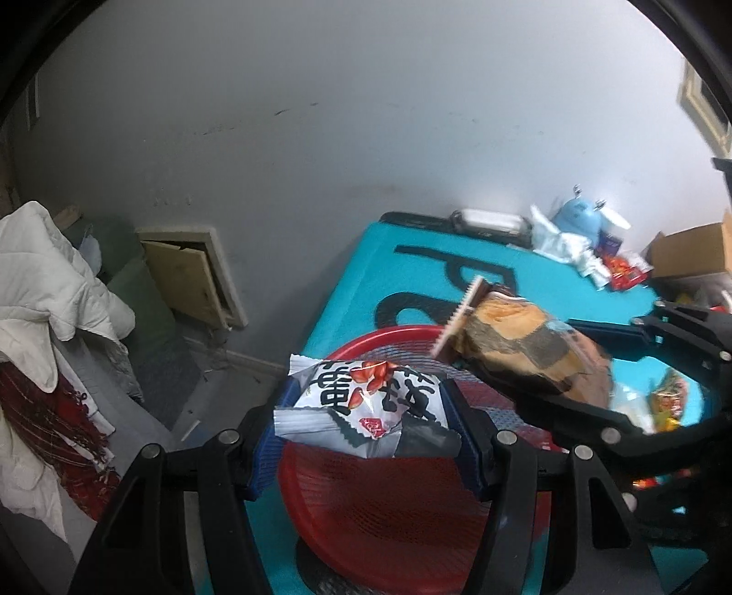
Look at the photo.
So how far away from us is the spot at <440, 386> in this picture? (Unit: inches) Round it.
Roughly 4 in
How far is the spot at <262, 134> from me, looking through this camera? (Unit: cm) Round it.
Roughly 44 cm
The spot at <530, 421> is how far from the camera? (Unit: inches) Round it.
Roughly 4 in
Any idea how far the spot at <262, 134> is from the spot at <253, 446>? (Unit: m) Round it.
Roughly 0.56 m
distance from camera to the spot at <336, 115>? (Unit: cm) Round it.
Roughly 40 cm
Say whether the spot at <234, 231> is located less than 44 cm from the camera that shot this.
No
